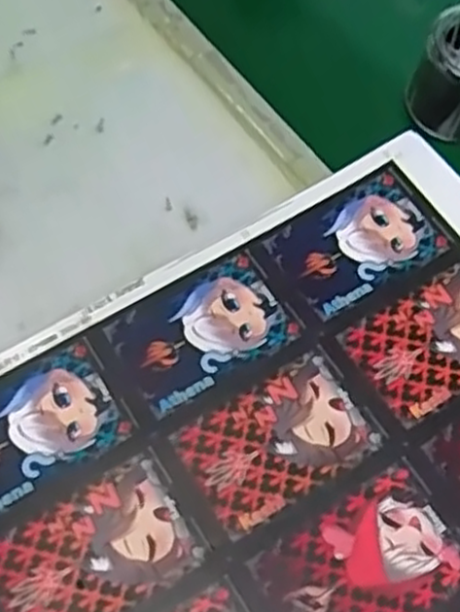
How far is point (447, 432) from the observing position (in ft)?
1.100

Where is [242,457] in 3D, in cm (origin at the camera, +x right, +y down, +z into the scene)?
(0.6, 6.8, 33.9)

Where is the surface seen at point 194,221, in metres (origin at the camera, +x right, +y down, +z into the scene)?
(-0.019, -0.045, 0.415)

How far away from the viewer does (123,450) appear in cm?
34.7

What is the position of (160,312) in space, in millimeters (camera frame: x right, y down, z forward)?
(-34, 3, 381)

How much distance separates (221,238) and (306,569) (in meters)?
0.174

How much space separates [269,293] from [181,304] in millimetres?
44

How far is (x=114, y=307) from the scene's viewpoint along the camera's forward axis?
38.3 centimetres

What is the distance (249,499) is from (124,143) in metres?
0.231

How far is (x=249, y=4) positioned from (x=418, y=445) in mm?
414

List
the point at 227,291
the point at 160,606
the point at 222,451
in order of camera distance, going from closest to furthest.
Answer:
the point at 160,606 < the point at 222,451 < the point at 227,291

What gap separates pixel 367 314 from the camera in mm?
369

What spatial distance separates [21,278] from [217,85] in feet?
0.567

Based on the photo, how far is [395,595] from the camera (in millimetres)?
303

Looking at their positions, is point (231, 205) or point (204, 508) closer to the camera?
point (204, 508)

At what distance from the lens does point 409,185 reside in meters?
0.405

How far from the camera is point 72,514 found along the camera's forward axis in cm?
33.3

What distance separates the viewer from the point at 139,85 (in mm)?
481

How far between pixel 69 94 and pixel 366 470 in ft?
0.976

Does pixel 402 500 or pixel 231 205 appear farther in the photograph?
pixel 231 205

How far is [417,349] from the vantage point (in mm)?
358

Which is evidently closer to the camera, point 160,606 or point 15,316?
point 160,606

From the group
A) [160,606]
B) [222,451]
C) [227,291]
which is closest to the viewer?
[160,606]
